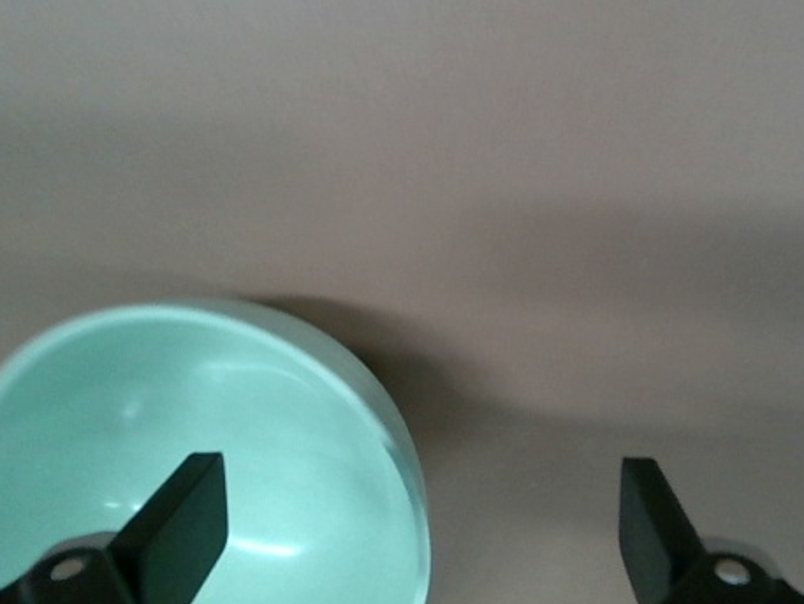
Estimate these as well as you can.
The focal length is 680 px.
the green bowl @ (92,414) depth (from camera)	8.4 in
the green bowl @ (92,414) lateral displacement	Left 4.3 in
